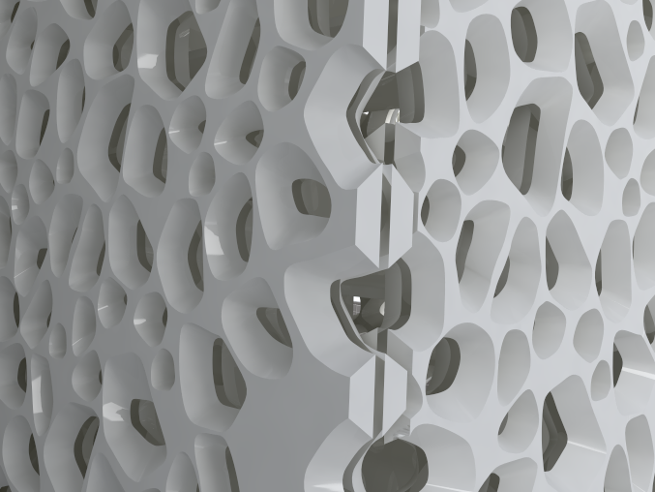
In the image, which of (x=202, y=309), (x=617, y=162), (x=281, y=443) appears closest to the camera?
(x=281, y=443)

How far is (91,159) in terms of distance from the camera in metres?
1.75

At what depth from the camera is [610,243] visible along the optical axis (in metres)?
1.74

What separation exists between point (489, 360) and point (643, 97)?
76cm

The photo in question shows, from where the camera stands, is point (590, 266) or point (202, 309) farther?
point (590, 266)

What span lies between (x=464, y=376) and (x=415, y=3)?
0.60m

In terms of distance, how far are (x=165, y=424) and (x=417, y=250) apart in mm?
550

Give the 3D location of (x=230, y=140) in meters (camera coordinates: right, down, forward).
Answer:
(-0.16, -0.18, 1.42)

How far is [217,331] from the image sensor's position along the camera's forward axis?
1.40m

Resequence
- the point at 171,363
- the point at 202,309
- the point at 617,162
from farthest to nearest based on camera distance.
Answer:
the point at 617,162, the point at 171,363, the point at 202,309

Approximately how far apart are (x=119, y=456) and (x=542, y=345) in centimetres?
81

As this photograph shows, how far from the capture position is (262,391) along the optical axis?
1313 millimetres

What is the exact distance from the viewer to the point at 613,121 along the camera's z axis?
1677 millimetres

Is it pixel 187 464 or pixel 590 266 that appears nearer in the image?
pixel 187 464

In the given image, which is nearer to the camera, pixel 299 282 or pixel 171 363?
pixel 299 282

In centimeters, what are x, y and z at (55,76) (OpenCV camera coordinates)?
(-59, -37, 183)

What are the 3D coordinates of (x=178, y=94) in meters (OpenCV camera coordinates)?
(-0.27, -0.28, 1.55)

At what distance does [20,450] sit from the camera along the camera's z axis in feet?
6.49

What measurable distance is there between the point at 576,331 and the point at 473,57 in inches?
22.3

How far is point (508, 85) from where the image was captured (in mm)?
1422

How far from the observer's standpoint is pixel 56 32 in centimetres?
188

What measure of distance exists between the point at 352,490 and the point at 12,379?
1.06m

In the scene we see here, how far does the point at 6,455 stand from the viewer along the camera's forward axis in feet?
6.46
